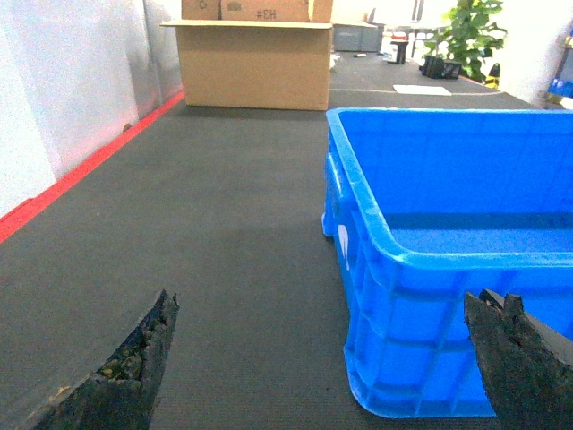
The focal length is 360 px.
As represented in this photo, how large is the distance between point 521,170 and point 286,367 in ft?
1.436

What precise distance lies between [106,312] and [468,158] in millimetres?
499

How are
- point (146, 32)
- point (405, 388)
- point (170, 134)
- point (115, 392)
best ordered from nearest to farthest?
point (115, 392) < point (405, 388) < point (170, 134) < point (146, 32)

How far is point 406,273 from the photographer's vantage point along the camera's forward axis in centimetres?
21.0

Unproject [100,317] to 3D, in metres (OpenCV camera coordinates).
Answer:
(-0.206, 0.100, 0.384)

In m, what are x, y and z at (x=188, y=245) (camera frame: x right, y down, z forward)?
(-0.146, 0.029, 0.497)

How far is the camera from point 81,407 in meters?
0.065

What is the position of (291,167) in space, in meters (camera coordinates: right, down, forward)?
(-0.007, -0.114, 0.738)

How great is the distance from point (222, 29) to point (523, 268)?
1041mm

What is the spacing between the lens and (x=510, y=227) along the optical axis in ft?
1.736

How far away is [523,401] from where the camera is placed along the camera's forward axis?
8.2cm

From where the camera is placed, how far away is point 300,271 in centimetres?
44.8

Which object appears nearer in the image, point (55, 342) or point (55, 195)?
point (55, 342)

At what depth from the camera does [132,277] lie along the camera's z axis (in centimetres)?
44.0

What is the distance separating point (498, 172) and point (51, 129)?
76.8 cm

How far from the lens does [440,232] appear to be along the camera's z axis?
0.516 metres

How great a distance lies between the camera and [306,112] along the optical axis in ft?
3.634

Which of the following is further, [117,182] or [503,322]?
[117,182]

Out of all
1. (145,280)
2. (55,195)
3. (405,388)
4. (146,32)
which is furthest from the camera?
(146,32)

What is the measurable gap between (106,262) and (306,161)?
443mm

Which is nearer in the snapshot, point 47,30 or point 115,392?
point 115,392

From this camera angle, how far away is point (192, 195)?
629 millimetres

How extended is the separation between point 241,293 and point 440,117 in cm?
33.9
